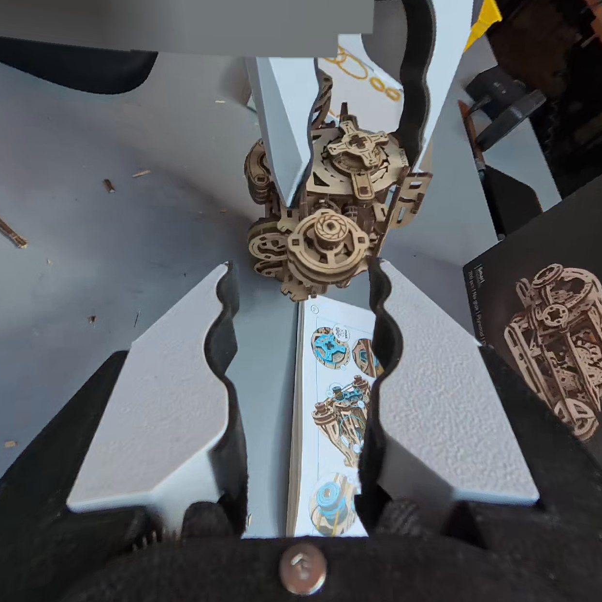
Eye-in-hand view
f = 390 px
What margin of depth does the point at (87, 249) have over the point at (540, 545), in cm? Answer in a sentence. My estimate is 16.0 centimeters.
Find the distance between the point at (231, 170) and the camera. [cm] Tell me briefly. 28.7 centimeters.
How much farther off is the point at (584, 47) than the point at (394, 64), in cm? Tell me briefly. Looks like 184.1 centimeters.
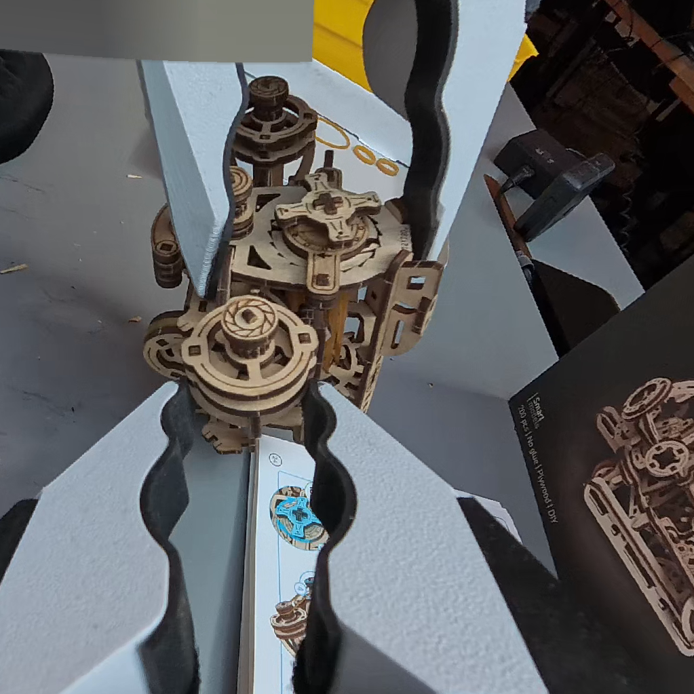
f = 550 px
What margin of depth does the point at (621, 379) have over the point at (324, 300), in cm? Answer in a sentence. My estimate is 14.4 centimeters.
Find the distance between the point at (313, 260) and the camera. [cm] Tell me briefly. 15.4 centimeters.
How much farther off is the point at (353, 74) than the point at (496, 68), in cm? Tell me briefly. Looks like 32.7 centimeters.
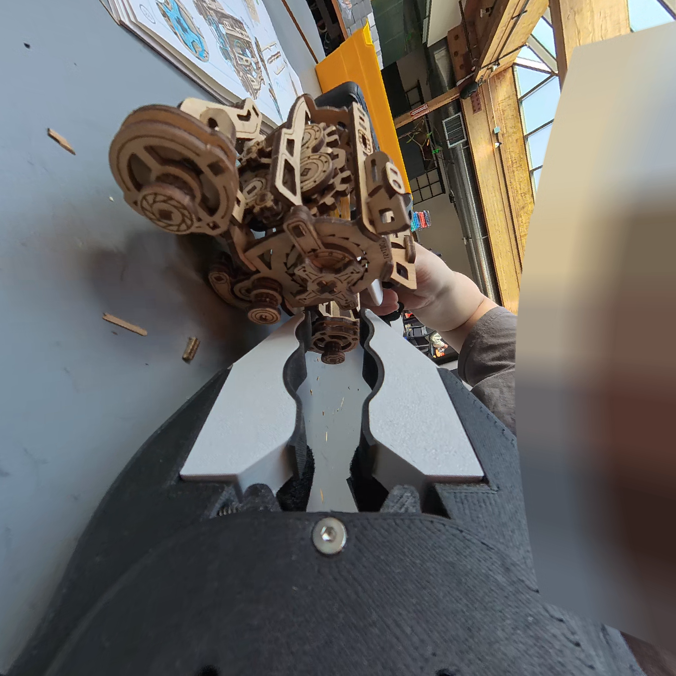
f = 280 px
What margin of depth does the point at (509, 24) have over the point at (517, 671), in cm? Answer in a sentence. My estimate is 457.4 centimeters.
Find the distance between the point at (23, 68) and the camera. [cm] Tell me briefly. 7.8 centimeters.
